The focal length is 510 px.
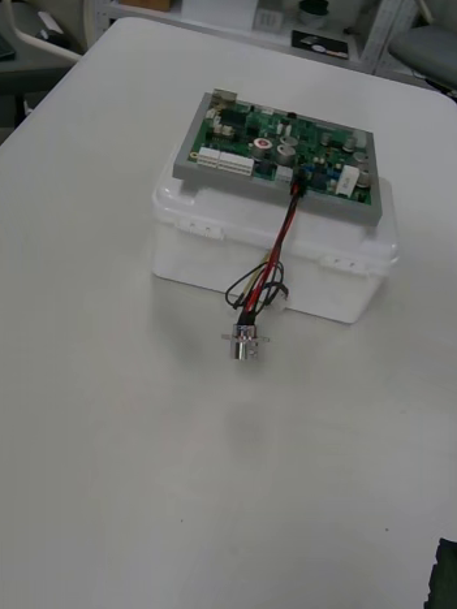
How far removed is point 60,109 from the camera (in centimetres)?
78.6

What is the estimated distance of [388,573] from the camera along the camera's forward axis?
38.9 cm

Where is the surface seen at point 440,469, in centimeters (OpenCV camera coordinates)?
(19.6, 15.3, 46.7)

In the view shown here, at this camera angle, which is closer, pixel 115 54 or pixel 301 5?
pixel 115 54

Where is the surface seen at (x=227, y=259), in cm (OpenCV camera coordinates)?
(-0.2, -4.5, 52.2)

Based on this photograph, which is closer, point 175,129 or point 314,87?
point 175,129

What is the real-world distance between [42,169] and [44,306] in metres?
0.247

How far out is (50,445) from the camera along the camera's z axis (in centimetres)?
40.8

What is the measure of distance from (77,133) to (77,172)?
0.102 m

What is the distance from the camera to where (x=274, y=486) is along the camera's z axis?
42.2 centimetres

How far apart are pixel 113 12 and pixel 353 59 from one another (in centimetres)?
133.5

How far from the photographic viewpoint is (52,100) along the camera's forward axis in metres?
0.800

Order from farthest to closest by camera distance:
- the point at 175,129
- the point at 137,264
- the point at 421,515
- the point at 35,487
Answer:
1. the point at 175,129
2. the point at 137,264
3. the point at 421,515
4. the point at 35,487

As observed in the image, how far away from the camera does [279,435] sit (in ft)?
1.503

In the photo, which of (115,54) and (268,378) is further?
(115,54)

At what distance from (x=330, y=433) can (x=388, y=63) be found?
9.161 ft

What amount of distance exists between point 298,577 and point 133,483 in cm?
14.5

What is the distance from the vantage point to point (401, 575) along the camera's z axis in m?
0.389

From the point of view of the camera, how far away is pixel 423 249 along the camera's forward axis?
71.4 cm

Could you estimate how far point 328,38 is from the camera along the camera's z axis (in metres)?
3.038

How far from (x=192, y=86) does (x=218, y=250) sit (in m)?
0.537

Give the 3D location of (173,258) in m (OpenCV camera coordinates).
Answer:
(-0.057, -0.048, 0.536)

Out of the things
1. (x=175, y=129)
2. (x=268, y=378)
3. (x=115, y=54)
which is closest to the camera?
(x=268, y=378)
